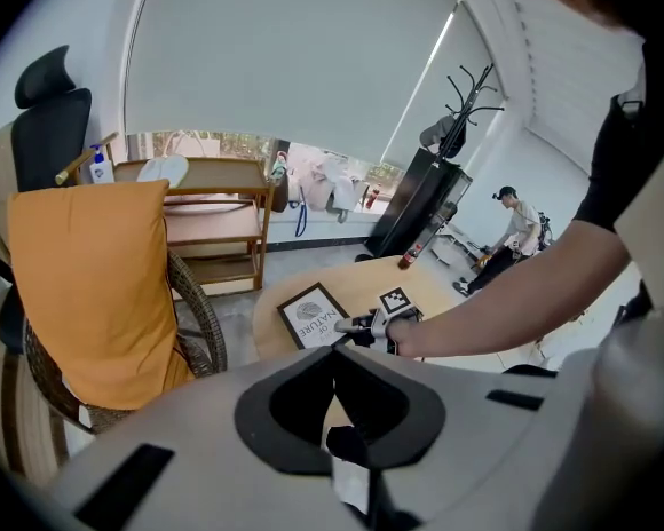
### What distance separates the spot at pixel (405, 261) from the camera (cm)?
85.0 cm

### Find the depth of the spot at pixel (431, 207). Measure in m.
1.210 m

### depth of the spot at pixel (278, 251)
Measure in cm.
127.0 cm

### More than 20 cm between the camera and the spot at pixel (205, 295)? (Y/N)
Y

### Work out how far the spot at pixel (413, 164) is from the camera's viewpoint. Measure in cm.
114.1 cm

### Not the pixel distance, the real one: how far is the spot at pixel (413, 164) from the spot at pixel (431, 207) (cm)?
36.5 cm

